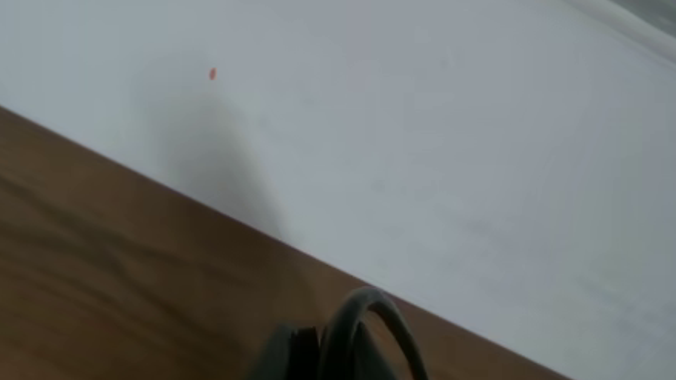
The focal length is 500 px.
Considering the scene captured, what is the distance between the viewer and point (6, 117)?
509 mm

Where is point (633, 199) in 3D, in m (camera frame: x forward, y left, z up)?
(0.419, -0.243, -0.007)

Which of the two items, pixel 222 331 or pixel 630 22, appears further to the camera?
pixel 222 331

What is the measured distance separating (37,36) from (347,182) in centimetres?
31.7

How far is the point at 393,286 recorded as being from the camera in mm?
564

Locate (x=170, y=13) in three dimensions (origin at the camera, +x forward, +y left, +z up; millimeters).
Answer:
(399, 138, 145)

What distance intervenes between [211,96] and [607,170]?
13.36 inches

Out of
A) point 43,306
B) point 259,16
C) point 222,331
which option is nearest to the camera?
point 259,16

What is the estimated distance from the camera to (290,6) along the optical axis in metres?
0.374

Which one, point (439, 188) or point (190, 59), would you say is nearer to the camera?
point (190, 59)

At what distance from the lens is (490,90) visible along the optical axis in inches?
15.11

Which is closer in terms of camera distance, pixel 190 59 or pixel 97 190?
pixel 190 59

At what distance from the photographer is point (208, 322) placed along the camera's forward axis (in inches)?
18.35

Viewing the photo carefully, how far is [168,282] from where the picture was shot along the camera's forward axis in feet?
1.554

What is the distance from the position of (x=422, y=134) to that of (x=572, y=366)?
359 mm

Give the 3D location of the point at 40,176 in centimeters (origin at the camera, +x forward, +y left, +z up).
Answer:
(48.5, 29.6, 1.4)

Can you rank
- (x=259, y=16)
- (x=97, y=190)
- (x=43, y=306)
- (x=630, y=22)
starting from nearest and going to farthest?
(x=630, y=22)
(x=259, y=16)
(x=43, y=306)
(x=97, y=190)

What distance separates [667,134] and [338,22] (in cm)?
25.9

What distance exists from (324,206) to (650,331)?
0.354 metres

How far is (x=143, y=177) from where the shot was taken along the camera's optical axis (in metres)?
0.534

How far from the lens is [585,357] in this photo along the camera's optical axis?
22.52 inches

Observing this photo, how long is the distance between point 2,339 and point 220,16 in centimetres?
30.9

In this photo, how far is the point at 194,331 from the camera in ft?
1.491
